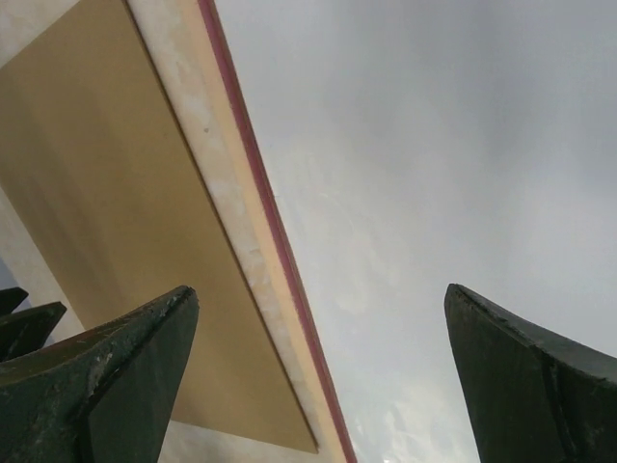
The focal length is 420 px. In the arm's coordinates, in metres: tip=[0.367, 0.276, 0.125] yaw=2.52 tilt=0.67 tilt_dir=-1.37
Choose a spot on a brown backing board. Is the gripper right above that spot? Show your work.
Brown backing board: at (68, 118)
Spot straight below the gripper: (418, 202)
Gap right in the image ~ -0.306 m
Gap up in the image ~ 0.021 m
Image right, in the arm's axes = (cos(yaw), sin(yaw)) = (cos(2.52), sin(2.52)) = (-0.813, 0.582)
Image up, in the arm's axes = (-sin(yaw), cos(yaw)) = (-0.582, -0.813)
Move = gap right * image right + gap up * image up = -0.306 * (-0.813, 0.582) + 0.021 * (-0.582, -0.813) = (0.237, -0.195) m
Goal = tip + move = (0.367, 0.276) + (0.237, -0.195) = (0.604, 0.081) m
Length of the move = sqrt(0.237**2 + (-0.195)**2) = 0.307 m
Lined up (within 0.02 m)? 0.307 >= 0.02, so no
